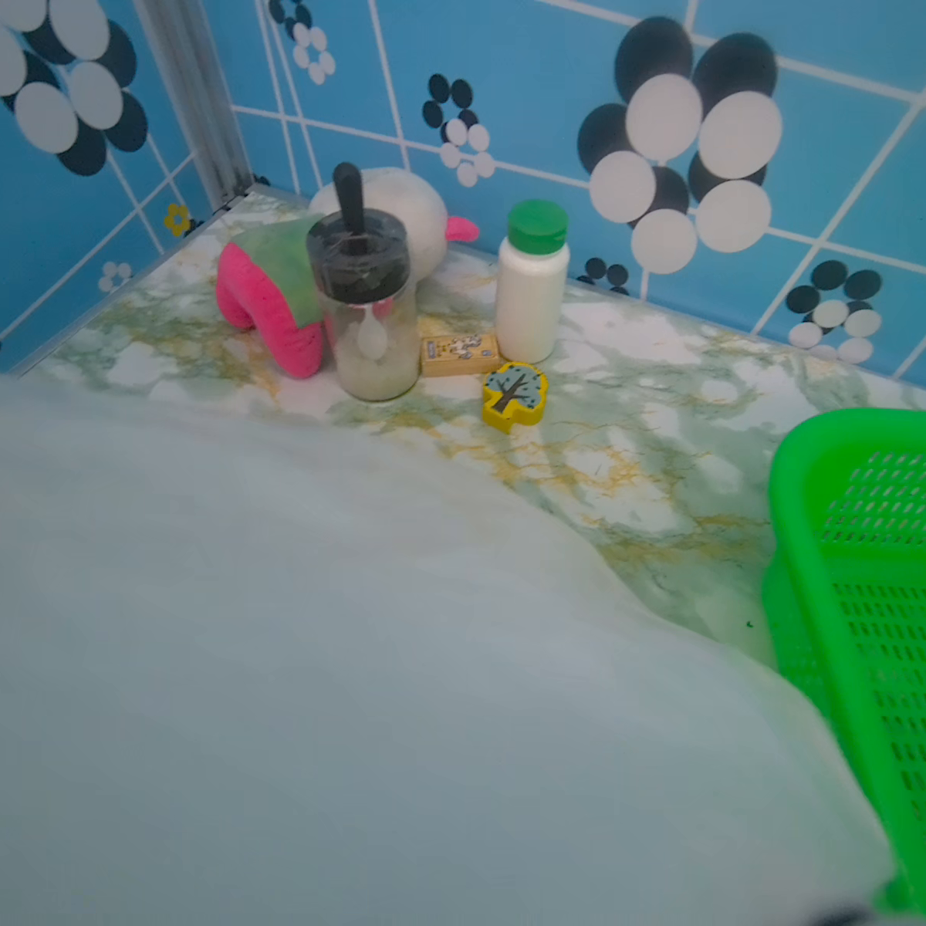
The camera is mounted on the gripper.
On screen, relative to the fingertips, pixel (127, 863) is lower.
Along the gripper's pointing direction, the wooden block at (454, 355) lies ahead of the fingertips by 33.2 centimetres.
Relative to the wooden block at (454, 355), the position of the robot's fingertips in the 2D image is lower.
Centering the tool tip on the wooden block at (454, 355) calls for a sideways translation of 1.4 centimetres to the left.
